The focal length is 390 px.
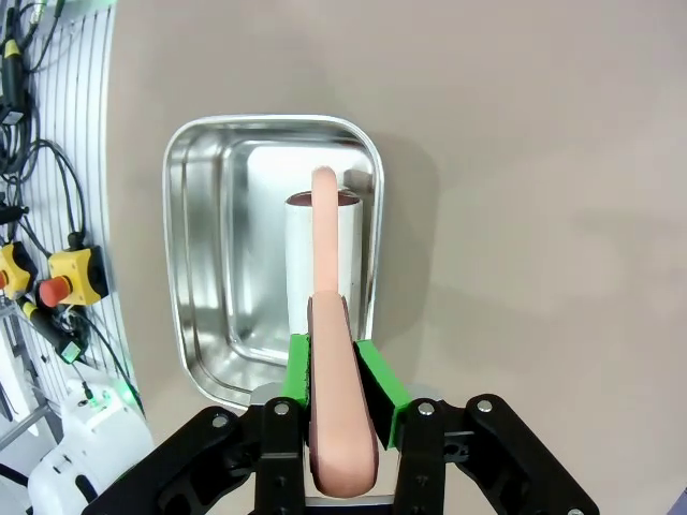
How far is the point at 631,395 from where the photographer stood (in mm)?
233

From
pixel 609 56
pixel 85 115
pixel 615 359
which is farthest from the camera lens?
pixel 85 115

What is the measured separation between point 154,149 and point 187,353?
15.7 centimetres

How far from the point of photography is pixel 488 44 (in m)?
0.197

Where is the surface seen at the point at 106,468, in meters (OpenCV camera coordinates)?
(-0.385, 0.330, 0.486)

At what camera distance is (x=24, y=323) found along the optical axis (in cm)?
63.5

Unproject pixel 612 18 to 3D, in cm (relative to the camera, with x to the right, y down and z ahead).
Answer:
(17.0, -15.6, 16.8)

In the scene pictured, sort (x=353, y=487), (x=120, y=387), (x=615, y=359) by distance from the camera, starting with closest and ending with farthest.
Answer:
1. (x=353, y=487)
2. (x=615, y=359)
3. (x=120, y=387)

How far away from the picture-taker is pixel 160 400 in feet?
1.145

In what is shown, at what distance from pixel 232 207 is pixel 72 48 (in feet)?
1.538

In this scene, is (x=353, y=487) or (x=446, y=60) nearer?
(x=353, y=487)

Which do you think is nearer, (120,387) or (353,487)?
(353,487)

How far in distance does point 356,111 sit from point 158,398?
0.327 m

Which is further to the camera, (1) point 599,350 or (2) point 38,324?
(2) point 38,324

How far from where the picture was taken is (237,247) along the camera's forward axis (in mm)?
273

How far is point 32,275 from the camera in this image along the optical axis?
0.565 m

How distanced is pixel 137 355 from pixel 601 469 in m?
0.447

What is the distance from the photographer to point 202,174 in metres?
0.239

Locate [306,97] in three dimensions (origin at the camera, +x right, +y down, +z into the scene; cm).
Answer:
(-2.4, -10.7, 23.3)

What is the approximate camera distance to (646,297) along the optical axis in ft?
0.695

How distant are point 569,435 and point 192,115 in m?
0.380

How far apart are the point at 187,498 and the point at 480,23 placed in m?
0.263

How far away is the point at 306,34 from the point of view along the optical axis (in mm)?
220
